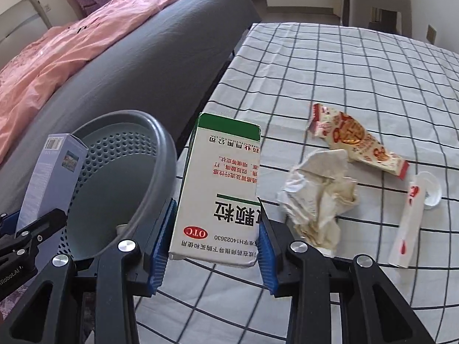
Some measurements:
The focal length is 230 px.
1. Who's closer to the camera, the white-and-green medicine carton or the grey perforated basket?
white-and-green medicine carton
2. How broad is the white-and-green medicine carton? (Unit: meters) Digits only.
0.035
